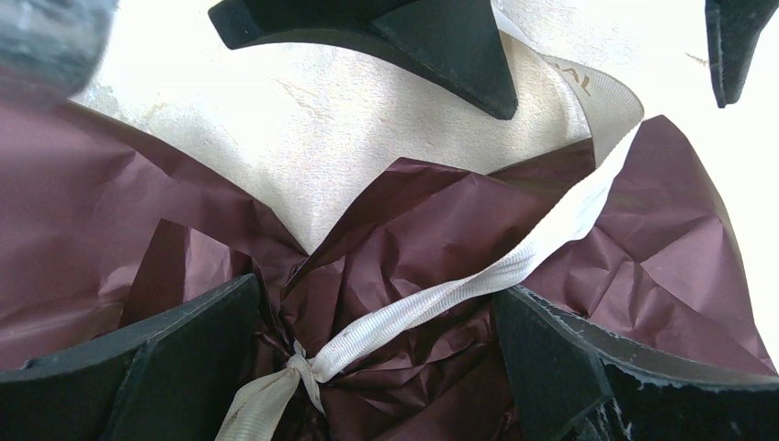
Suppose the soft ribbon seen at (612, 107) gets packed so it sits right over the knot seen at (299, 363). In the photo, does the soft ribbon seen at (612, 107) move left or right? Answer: left
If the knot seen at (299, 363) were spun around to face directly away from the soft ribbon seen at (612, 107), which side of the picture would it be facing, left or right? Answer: left
